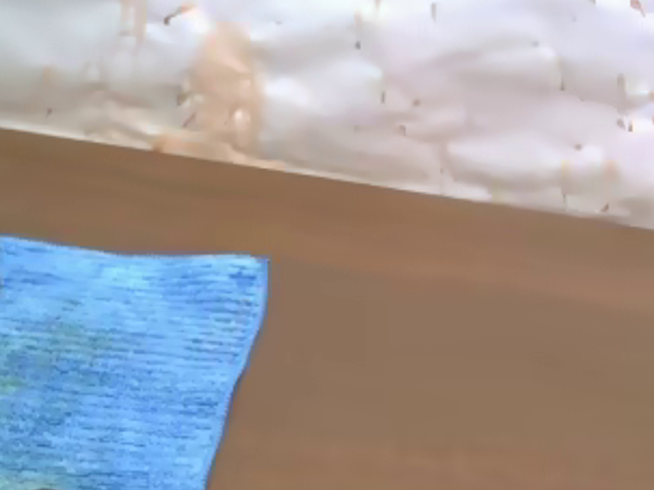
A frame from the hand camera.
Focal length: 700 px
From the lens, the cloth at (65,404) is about 34cm away.
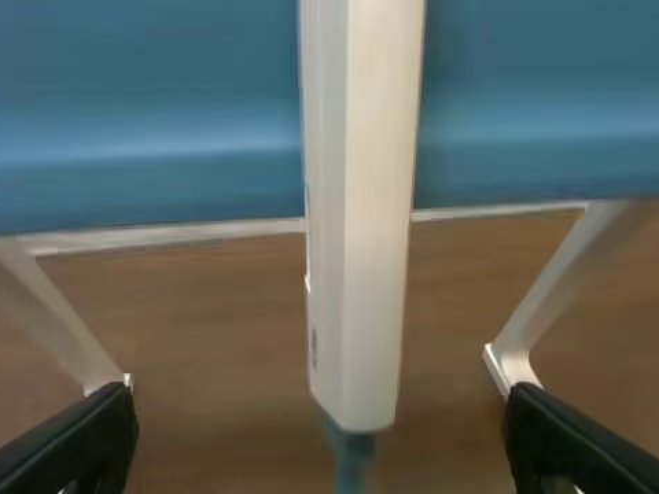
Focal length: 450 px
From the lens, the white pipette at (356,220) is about 10cm away.
